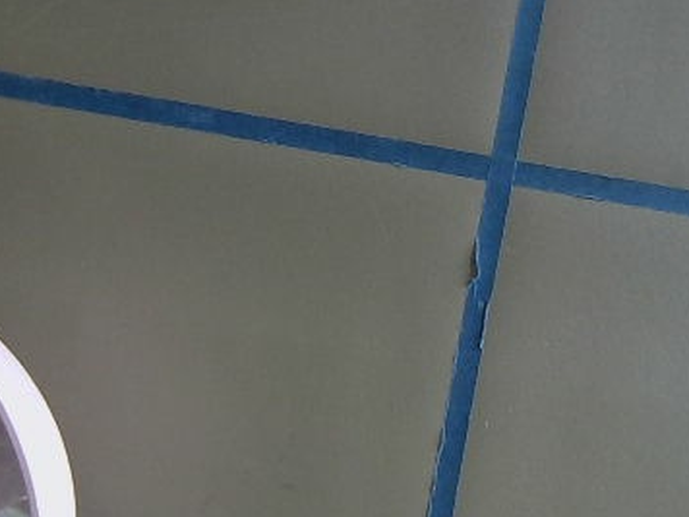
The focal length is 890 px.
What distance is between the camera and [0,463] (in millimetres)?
313

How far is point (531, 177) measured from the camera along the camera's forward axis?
35.5 centimetres

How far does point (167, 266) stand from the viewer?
14.54 inches

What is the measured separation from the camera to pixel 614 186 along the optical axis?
1.151ft

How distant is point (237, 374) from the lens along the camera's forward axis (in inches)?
14.33

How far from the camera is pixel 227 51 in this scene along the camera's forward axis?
0.37m

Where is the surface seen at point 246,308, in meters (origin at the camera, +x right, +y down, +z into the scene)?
(-0.039, 0.020, 0.365)

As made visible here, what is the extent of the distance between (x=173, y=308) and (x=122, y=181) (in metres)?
0.05

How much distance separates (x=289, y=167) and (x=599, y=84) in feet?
0.42

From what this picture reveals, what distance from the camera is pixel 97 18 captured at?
378mm

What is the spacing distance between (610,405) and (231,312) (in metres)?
0.16

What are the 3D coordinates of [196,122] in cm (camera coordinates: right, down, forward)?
(-5.8, -5.3, 37.1)

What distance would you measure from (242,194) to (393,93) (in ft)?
0.24

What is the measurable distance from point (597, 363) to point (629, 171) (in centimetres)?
7.8

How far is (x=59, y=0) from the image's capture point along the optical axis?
38.0cm

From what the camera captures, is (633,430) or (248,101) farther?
(248,101)

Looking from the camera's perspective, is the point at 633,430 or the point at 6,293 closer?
the point at 633,430

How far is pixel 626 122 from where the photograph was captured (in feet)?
1.15

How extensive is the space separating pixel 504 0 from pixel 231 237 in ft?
0.47

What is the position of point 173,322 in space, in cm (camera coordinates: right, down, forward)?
(-6.8, 2.6, 36.8)
